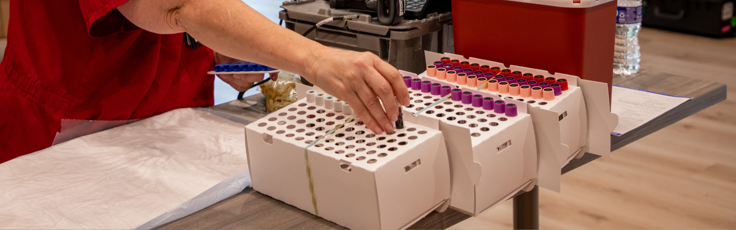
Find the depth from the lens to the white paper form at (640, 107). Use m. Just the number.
1.70
